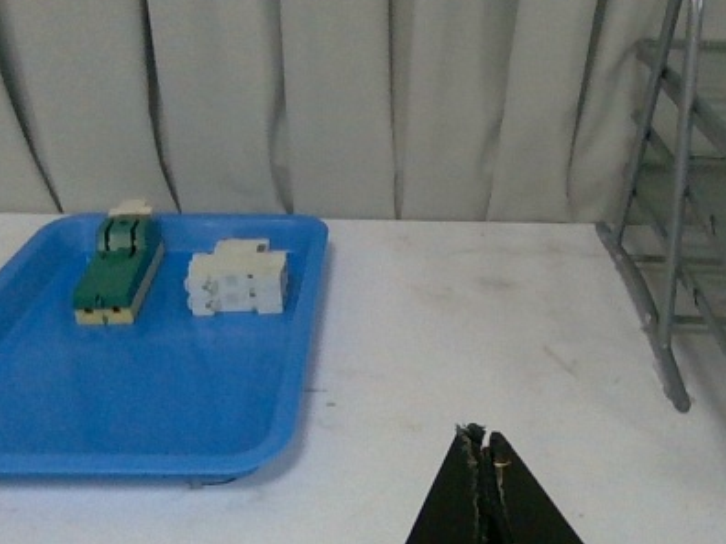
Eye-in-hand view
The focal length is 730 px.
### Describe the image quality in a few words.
Slightly soft and grainy, with dull indoor lighting.

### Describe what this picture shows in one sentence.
A white tabletop holds a blue tray with a green-and-cream device and a whitish block-shaped device in it, with a grey rack to the right, a pale curtain behind and dark gripper tips at the bottom.

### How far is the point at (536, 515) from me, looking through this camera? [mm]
79

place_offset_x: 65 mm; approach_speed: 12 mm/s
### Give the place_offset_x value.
The place_offset_x value is 65 mm.

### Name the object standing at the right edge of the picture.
It is a grey rack made of metal-looking bars.

